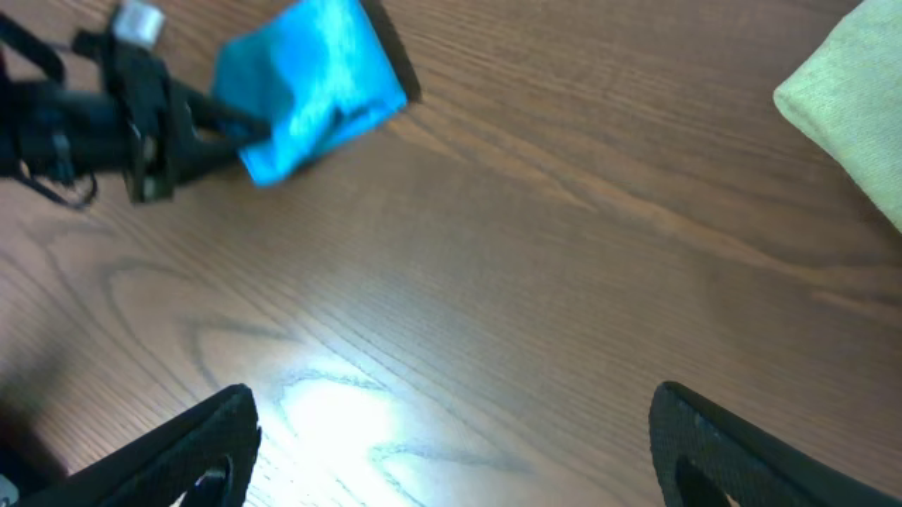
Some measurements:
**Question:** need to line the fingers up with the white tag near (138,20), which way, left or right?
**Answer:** left

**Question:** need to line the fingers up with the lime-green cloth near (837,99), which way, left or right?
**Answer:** right

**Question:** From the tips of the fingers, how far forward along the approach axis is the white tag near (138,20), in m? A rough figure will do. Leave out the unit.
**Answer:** 0.30

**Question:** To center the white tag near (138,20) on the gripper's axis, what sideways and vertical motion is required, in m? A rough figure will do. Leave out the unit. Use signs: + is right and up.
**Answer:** -0.23, 0.09

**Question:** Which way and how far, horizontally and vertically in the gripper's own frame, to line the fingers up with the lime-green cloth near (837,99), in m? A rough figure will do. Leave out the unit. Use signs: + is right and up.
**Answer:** 0.24, 0.04

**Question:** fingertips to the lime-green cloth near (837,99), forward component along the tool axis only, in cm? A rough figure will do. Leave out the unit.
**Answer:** 22

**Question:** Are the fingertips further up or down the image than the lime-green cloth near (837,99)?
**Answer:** down

